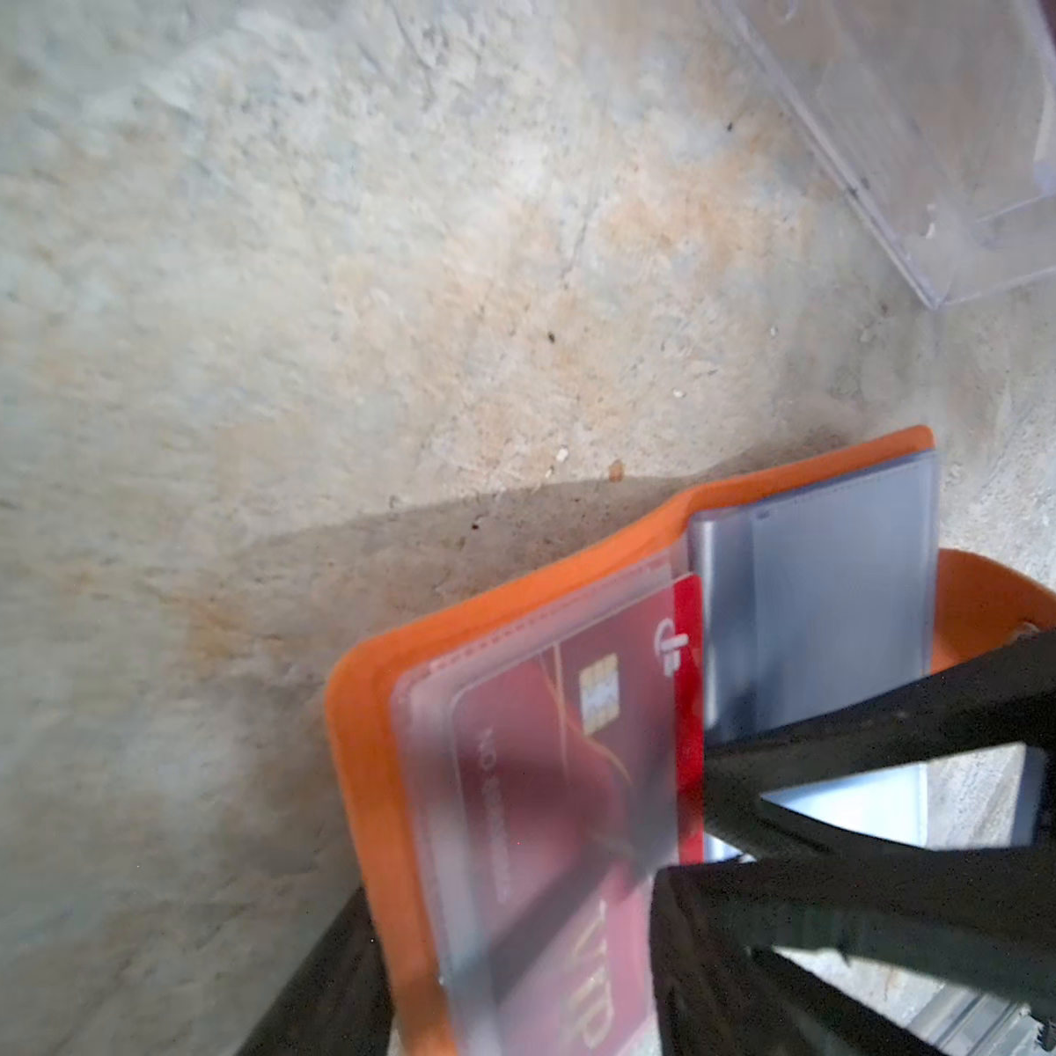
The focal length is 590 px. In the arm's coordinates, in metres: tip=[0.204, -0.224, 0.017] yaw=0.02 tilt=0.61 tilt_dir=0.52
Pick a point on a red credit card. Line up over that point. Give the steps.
Red credit card: pixel (687, 641)
Spot straight below the gripper: (517, 904)
Gap right in the image: about 0.038 m
Gap up in the image: about 0.034 m
Image right, in the arm's axes = (cos(yaw), sin(yaw)) = (cos(0.02), sin(0.02)) = (1.000, 0.020)
Image up, in the arm's axes = (-sin(yaw), cos(yaw)) = (-0.020, 1.000)
Move = gap right * image right + gap up * image up = 0.038 * (1.000, 0.020) + 0.034 * (-0.020, 1.000) = (0.037, 0.035) m
Target = tip + move = (0.204, -0.224) + (0.037, 0.035) = (0.241, -0.189) m
Length of the move = sqrt(0.037^2 + 0.035^2) = 0.051 m
Already lined up (within 0.02 m)? 0.051 >= 0.02, so no
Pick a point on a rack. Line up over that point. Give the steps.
Rack: pixel (942, 165)
Spot straight below the gripper: (517, 904)
Gap right in the image: about 0.123 m
Gap up in the image: about 0.128 m
Image right, in the arm's axes = (cos(yaw), sin(yaw)) = (cos(0.02), sin(0.02)) = (1.000, 0.020)
Image up, in the arm's axes = (-sin(yaw), cos(yaw)) = (-0.020, 1.000)
Move = gap right * image right + gap up * image up = 0.123 * (1.000, 0.020) + 0.128 * (-0.020, 1.000) = (0.120, 0.130) m
Target = tip + move = (0.204, -0.224) + (0.120, 0.130) = (0.324, -0.094) m
Length of the move = sqrt(0.120^2 + 0.130^2) = 0.177 m
Already lined up (within 0.02 m)? 0.177 >= 0.02, so no
